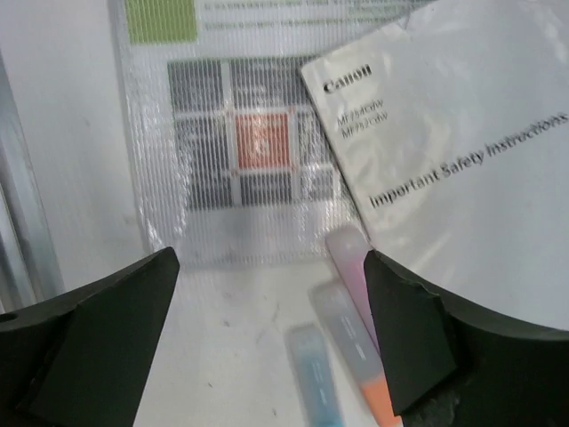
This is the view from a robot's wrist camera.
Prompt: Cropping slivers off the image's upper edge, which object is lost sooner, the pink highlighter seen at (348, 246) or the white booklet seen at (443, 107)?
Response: the white booklet

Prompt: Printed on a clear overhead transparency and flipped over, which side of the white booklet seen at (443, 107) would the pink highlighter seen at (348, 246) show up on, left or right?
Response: right

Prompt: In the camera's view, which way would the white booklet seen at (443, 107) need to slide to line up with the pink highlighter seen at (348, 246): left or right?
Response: left

